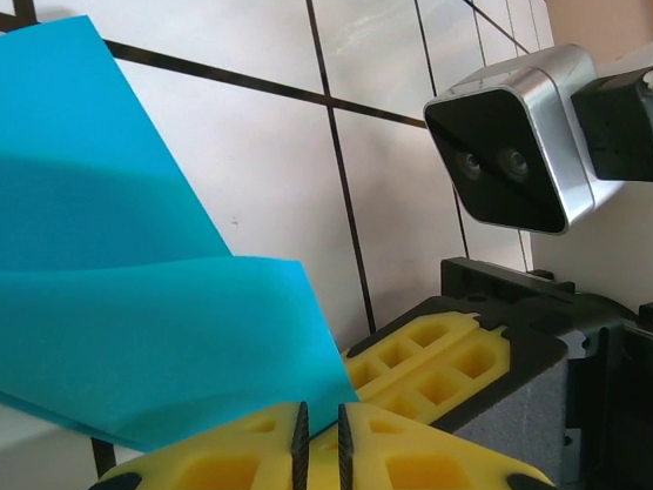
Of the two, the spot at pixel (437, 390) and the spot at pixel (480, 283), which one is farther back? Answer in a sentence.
When the spot at pixel (437, 390) and the spot at pixel (480, 283) are compared by camera distance, the farther is the spot at pixel (480, 283).
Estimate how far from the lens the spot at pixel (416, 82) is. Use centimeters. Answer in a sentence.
Relative to the camera, the spot at pixel (416, 82) sits at a depth of 23.3 cm.
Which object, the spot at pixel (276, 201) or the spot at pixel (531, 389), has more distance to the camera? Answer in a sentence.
Measured from the camera, the farther of the spot at pixel (276, 201) and the spot at pixel (531, 389) is the spot at pixel (276, 201).
